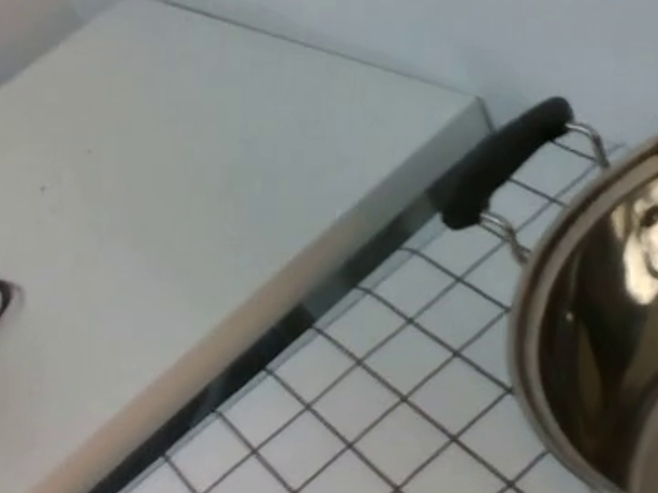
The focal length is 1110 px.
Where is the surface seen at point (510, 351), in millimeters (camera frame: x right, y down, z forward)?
(71, 41, 430)

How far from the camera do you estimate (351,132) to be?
2.831 ft

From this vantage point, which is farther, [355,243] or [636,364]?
[355,243]

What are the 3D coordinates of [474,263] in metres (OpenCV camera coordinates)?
(0.089, 0.011, 0.679)

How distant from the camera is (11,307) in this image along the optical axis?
2.939 feet

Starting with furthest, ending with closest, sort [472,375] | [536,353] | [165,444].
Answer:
1. [165,444]
2. [472,375]
3. [536,353]

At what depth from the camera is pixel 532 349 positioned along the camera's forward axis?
0.44 metres

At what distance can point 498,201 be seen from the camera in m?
0.71

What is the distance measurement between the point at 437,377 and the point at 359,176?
0.23 m

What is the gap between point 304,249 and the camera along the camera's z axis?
783 millimetres

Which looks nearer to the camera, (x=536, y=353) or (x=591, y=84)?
(x=536, y=353)

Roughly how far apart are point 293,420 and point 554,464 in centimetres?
17.3

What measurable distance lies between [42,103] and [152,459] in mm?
538

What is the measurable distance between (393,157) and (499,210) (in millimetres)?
132

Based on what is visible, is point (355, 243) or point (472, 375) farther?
point (355, 243)

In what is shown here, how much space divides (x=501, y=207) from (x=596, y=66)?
0.342 ft

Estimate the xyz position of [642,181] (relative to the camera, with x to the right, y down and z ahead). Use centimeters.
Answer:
(14.0, -2.9, 49.0)

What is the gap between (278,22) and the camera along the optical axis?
1032mm

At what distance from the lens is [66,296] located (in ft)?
2.86

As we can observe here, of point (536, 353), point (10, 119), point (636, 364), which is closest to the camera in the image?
point (536, 353)

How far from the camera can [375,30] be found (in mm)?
885

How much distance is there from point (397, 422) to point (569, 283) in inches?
6.83

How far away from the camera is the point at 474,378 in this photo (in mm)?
610
